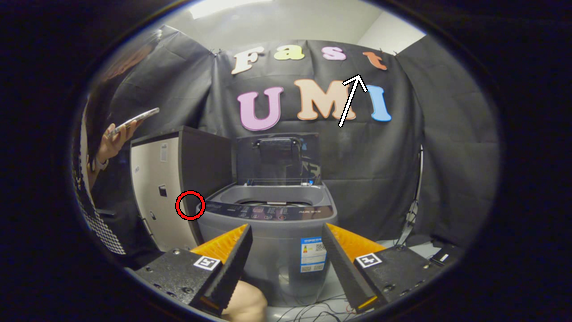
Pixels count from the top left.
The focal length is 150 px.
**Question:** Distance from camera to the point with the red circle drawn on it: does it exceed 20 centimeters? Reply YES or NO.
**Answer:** YES

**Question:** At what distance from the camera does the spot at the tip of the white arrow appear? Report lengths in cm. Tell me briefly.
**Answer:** Around 70 centimeters.

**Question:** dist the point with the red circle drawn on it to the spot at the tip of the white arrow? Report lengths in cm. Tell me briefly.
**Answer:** Looks like 114 centimeters.

